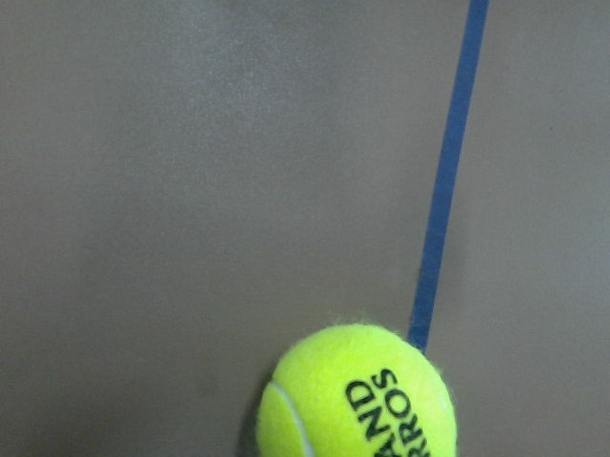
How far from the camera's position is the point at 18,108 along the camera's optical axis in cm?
16.2

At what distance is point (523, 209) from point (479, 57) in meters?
0.077

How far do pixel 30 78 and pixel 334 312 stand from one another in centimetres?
14.9

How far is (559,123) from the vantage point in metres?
0.222

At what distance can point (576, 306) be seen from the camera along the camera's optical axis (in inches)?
8.68

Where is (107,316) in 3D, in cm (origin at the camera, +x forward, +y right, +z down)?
(16.7, -7.6, 3.4)

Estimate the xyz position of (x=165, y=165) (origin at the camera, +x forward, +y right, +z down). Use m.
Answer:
(0.175, -0.056, -0.025)

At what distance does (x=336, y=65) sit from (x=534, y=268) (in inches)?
5.35

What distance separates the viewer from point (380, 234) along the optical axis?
7.72 inches

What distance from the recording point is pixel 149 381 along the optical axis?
0.559 feet

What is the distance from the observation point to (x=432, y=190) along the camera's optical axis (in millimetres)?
203

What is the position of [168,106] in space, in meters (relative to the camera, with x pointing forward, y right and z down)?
(0.176, -0.055, -0.048)

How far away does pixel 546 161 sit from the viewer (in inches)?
8.64

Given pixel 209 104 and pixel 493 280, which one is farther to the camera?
pixel 493 280

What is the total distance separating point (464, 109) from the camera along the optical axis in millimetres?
209

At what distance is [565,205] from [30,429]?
9.98 inches

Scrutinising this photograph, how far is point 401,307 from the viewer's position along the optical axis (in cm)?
19.7

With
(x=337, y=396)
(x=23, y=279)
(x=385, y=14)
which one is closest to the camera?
(x=337, y=396)

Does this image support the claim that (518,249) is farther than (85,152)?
Yes

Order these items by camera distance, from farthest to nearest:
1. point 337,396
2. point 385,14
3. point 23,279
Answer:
point 385,14 > point 23,279 > point 337,396

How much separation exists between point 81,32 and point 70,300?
0.102 metres

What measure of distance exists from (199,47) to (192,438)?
15.7 centimetres

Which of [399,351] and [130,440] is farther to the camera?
[130,440]
